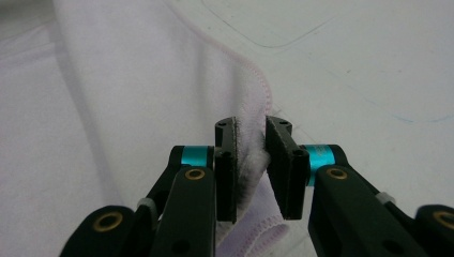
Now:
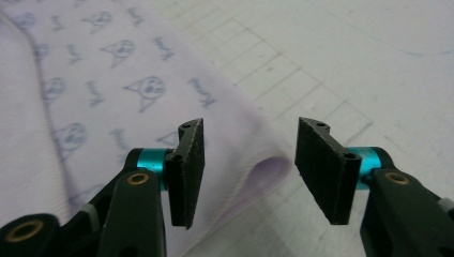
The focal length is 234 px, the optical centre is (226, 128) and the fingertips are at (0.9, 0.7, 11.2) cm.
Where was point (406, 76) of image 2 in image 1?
[396, 143]
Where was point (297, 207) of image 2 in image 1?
out of view
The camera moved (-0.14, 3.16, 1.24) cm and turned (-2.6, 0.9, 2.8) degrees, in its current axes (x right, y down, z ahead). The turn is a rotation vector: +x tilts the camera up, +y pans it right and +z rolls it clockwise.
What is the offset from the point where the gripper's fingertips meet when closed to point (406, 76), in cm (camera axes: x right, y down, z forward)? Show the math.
Match in image 1: (396, 143)
Lens distortion: small
With the camera's turn undone = (396, 143) rotated by (2.6, -0.9, -2.8) degrees = (391, 124)
Shift in y = 124 − 76 = 48 px
Pixels from centre = 124 − 128 = -4 px
Depth = (focal length × move down − pixels from centre × move ahead) / shift = (234 × 3.16 − (-4) × 1.24) / 48 = (739.44 − (-4.96)) / 48 = 744.4 / 48 = 15.5 cm
Right of the camera ≈ 12.1 cm
Down from the camera ≈ -3.5 cm
Offset = (right, down, depth) − fingertips = (12.1, -3.5, 15.5) − (0.9, 0.7, 11.2) = (11.2, -4.2, 4.3) cm
Would closing now pinch that exact spot? no
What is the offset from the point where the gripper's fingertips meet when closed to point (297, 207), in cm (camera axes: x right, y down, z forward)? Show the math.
Match in image 1: out of view, so can't triangulate
Depth by eye ≈ 11.9 cm
Right of the camera = (x − centre x) × depth / focal length = (297 − 226) × 11.9 / 234 = 3.6 cm
Down from the camera = (y − centre y) × depth / focal length = (207 − 128) × 11.9 / 234 = 4.0 cm
Offset = (right, down, depth) − fingertips = (3.6, 4.0, 11.9) − (0.9, 0.7, 11.2) = (2.7, 3.3, 0.7) cm
Would closing now pinch that exact spot? no
